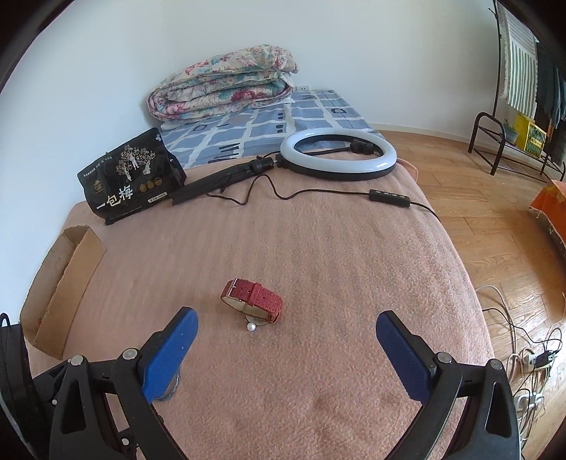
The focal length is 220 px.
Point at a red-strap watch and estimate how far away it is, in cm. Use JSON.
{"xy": [246, 296], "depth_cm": 17.9}
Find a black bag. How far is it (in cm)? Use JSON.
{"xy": [128, 179], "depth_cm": 34.9}
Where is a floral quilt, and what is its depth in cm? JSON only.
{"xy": [252, 77], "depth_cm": 75.0}
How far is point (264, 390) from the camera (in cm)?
16.8
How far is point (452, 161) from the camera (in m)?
1.012
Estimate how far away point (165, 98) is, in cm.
76.7
